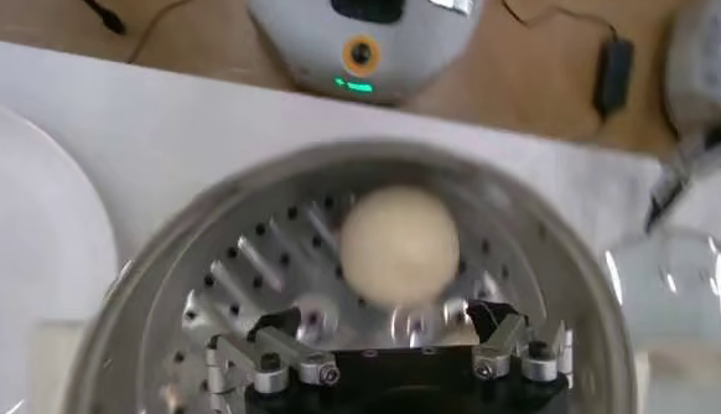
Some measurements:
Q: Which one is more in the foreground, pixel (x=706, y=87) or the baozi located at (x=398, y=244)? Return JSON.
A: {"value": "baozi located at (x=398, y=244)"}
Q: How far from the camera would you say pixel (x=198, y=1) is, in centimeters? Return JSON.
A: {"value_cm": 105.5}
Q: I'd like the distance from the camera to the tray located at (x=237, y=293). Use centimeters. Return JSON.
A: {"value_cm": 26.2}
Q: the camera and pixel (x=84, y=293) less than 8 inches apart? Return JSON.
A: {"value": false}
